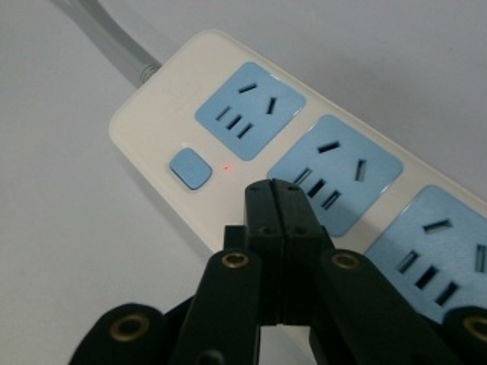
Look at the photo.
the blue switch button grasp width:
1.2 cm.
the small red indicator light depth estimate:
12.4 cm.
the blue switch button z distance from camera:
12.9 cm.
